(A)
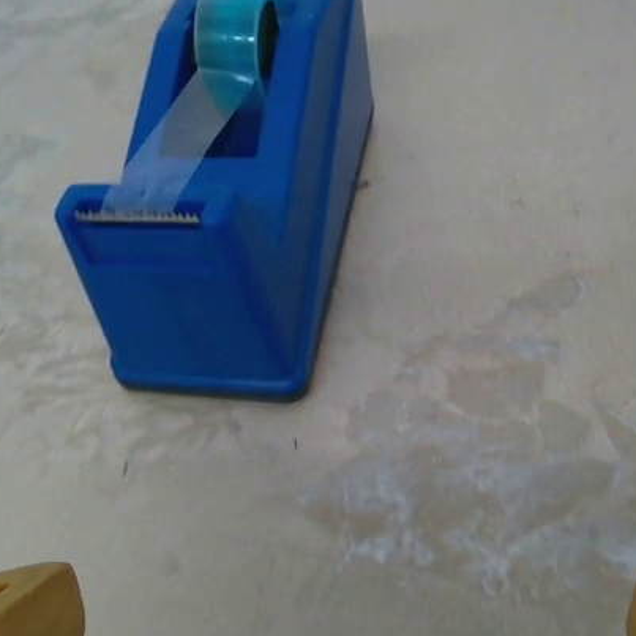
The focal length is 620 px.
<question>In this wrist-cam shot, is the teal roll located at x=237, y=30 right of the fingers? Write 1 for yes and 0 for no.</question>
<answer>0</answer>
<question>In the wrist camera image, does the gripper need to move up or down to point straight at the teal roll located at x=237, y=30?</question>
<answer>up</answer>
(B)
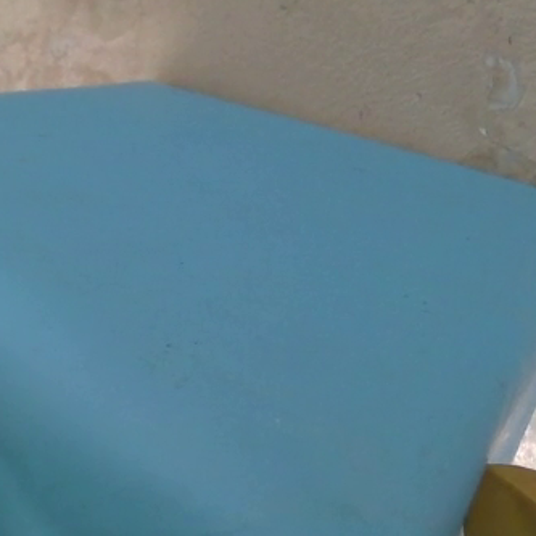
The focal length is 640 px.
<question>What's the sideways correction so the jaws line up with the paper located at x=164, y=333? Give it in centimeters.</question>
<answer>left: 0.4 cm</answer>
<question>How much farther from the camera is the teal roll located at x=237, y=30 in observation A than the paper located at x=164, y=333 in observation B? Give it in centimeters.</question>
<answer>9.8 cm</answer>
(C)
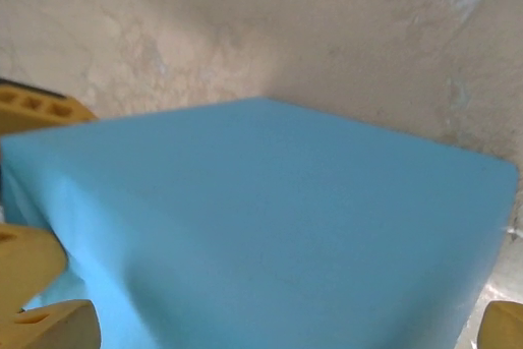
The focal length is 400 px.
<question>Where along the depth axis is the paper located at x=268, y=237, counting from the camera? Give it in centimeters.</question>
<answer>about 10.5 cm</answer>
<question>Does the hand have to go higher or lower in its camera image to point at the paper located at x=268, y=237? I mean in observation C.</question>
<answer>up</answer>
